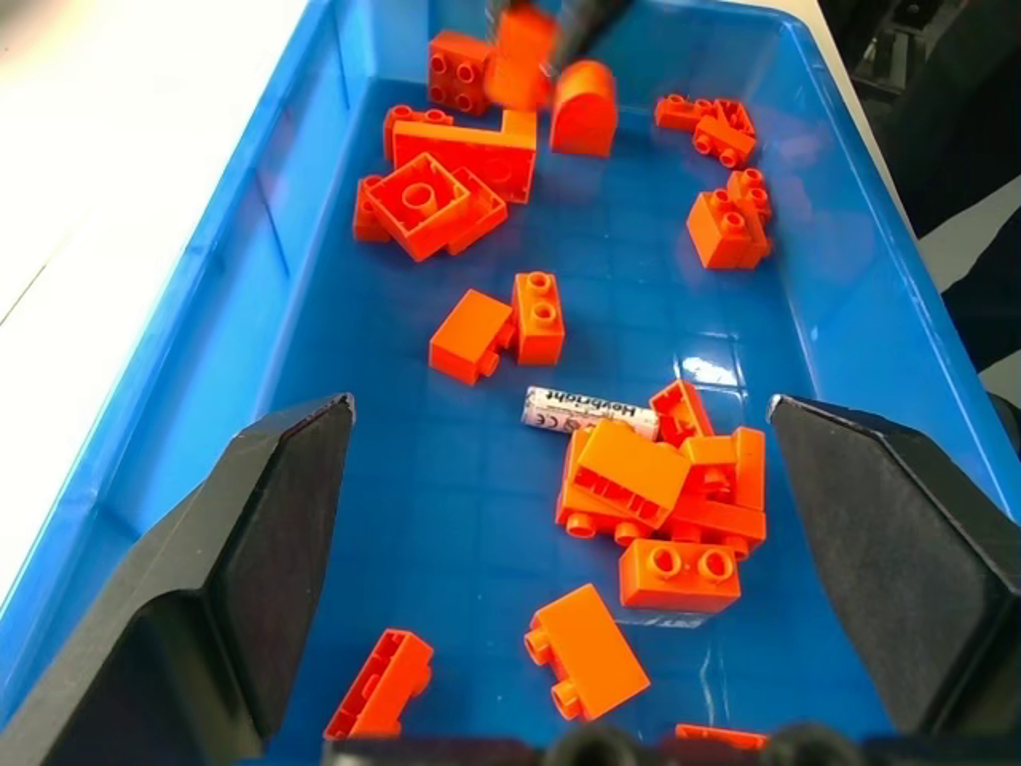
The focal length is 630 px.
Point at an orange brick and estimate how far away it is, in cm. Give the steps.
Pixel: (576, 637)
Edge pixels: (554, 672), (620, 633)
Size in the image = √((620 − 554)² + (672 − 633)²) = 77 px
Physical size ≈ 2.0 cm
Depth = focal length × physical size ÷ size in the image = 630 × 2.0 ÷ 77 = 16.4 cm
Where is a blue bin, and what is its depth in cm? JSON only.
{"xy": [281, 311], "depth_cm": 22.3}
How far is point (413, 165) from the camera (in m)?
0.243
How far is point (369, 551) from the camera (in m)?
0.186
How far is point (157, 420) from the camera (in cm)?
14.7
